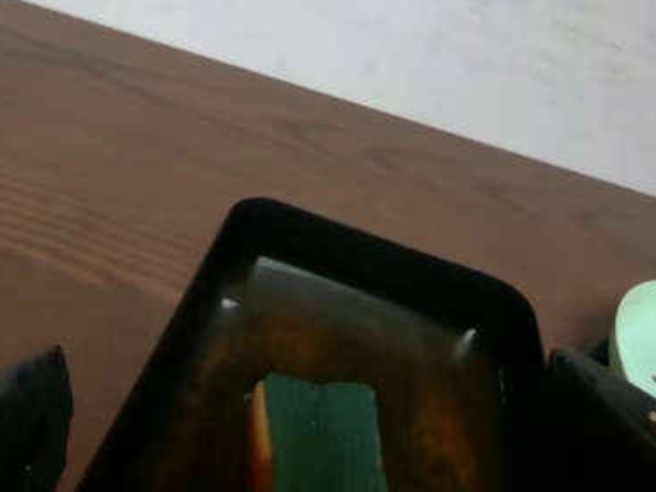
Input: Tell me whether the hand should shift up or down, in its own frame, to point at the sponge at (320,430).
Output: down
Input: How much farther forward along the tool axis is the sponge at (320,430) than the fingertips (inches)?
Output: around 3.8 inches
